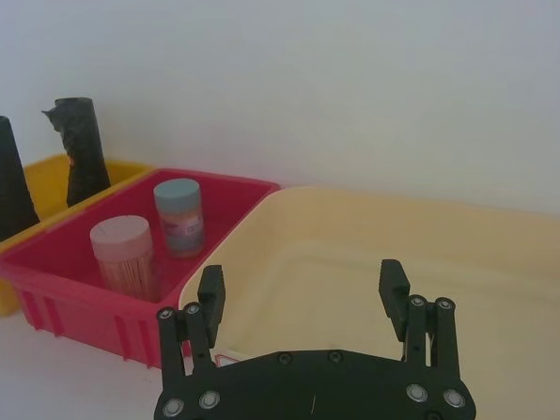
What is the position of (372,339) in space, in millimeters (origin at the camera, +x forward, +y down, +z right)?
(324, 114, 82)

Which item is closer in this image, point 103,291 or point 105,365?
point 103,291

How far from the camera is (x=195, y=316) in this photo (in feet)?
0.477

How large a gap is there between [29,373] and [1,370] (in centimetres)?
2.4

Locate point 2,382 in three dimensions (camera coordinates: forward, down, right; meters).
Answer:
(0.292, 0.135, -0.216)

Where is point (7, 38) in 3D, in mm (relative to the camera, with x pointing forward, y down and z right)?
(513, -239, -378)

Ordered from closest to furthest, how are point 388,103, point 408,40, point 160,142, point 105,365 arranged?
point 105,365 → point 408,40 → point 388,103 → point 160,142

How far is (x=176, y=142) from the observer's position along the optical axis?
0.490 m

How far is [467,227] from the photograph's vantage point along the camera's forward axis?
0.380m

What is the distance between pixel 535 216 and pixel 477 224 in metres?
0.051

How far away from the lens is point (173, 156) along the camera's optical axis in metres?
0.501

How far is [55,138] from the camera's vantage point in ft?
1.860

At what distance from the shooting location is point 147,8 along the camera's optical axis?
0.422m

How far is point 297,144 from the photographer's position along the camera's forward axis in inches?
17.00

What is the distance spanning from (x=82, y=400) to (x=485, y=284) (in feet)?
1.248

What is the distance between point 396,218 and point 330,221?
0.073 m

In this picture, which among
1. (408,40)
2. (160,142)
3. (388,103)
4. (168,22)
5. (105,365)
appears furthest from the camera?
(160,142)

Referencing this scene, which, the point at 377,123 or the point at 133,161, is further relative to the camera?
the point at 133,161

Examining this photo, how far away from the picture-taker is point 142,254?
1.072 ft

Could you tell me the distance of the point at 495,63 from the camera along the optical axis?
0.323 metres

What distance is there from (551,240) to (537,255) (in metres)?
0.020

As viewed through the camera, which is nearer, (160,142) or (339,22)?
(339,22)

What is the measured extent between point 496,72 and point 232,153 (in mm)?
298
